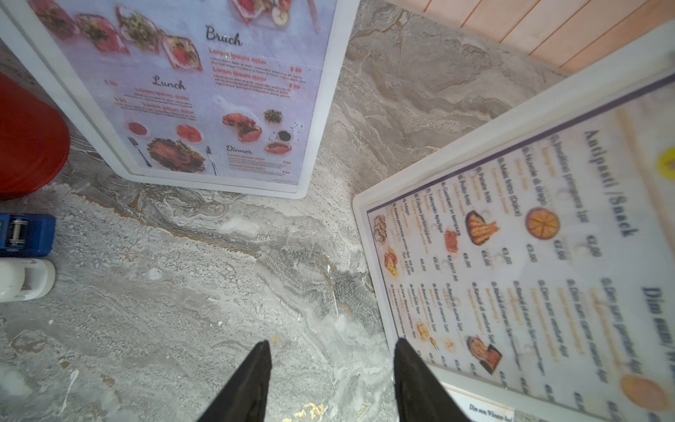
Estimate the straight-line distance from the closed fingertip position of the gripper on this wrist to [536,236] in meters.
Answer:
0.132

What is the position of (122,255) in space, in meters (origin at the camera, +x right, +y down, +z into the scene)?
(-0.182, 0.032, 0.205)

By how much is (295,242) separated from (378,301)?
105 mm

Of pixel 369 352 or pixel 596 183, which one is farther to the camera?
pixel 369 352

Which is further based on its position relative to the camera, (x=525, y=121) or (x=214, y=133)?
(x=214, y=133)

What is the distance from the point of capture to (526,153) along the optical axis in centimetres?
13.7

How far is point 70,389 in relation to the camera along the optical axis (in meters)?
0.182

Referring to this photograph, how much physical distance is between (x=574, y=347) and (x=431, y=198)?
0.113 meters

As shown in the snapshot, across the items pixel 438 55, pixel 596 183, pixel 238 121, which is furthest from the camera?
pixel 438 55

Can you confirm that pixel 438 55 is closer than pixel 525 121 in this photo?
No

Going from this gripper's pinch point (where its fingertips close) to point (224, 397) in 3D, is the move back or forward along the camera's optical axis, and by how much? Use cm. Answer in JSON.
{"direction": "back", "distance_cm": 2.9}

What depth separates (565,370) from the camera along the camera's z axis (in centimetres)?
13.2

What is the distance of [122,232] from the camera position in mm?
209

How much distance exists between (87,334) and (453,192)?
0.306 metres

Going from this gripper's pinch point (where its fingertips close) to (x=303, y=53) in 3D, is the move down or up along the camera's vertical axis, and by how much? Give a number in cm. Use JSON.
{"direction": "up", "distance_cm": 13.0}

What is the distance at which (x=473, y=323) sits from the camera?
0.565 ft

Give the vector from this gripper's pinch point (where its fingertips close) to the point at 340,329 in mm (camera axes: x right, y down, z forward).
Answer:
(9, 57, 143)

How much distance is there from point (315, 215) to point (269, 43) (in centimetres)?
15.6

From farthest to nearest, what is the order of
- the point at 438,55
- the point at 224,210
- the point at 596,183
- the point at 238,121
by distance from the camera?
the point at 438,55
the point at 224,210
the point at 238,121
the point at 596,183

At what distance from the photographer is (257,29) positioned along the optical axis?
115mm

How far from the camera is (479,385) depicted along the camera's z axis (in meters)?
0.173

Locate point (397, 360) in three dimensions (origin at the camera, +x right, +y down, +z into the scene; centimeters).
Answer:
(2.5, 5.1, 8.9)

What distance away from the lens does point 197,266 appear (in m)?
0.218

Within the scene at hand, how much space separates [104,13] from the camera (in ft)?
0.354

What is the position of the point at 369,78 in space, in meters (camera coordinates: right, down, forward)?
(0.047, -0.161, 0.297)

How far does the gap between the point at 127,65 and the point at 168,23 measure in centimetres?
3.9

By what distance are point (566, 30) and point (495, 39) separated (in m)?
0.095
